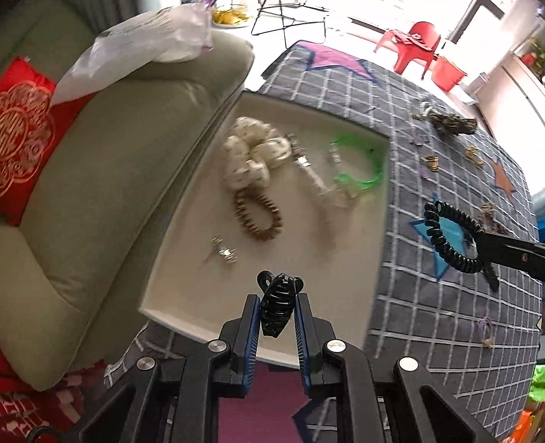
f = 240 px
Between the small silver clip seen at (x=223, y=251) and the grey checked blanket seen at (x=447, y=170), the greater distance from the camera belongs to the grey checked blanket.
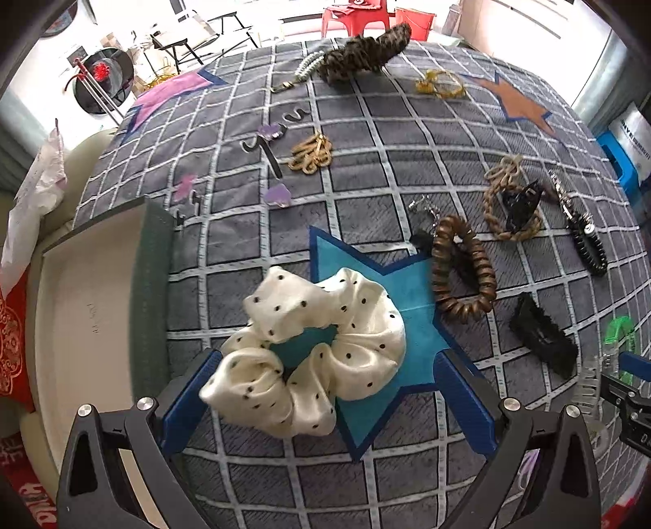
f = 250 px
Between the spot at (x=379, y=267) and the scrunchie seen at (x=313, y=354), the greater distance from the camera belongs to the spot at (x=379, y=267).
